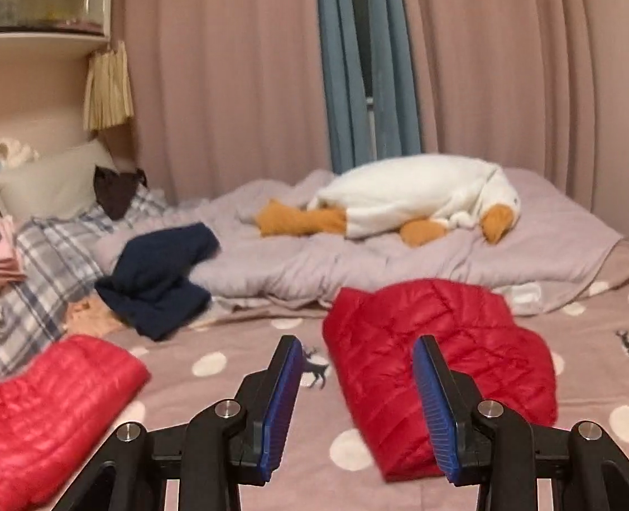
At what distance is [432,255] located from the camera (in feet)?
1.864

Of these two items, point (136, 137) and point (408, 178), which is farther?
point (136, 137)

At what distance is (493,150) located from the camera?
1.222 metres

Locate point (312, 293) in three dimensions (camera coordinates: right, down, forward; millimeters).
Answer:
(-3, 58, 522)

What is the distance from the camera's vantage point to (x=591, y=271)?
400mm

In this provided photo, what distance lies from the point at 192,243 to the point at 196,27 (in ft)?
3.872

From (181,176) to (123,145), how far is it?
0.385 meters

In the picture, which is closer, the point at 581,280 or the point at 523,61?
the point at 581,280

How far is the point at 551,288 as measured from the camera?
1.388 feet

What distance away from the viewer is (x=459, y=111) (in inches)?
47.03

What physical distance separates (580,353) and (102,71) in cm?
192.0

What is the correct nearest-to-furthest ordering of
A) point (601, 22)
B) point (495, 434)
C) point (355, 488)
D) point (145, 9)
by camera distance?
point (495, 434)
point (355, 488)
point (601, 22)
point (145, 9)

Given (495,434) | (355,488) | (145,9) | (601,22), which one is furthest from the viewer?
(145,9)

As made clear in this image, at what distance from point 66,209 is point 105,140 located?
802 mm

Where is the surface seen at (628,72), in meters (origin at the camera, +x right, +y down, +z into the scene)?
(1.170, -0.727, 0.747)

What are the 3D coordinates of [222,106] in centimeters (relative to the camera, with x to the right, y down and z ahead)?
(-42.3, -65.0, 138.2)

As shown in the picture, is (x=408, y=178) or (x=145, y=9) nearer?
(x=408, y=178)

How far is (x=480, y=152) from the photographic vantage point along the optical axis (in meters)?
1.238

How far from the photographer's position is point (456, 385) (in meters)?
0.078

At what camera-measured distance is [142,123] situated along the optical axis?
1.453 m

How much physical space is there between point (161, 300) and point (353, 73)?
1.114m

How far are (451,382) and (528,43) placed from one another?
5.013 ft

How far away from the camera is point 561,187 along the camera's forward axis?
118.7 cm
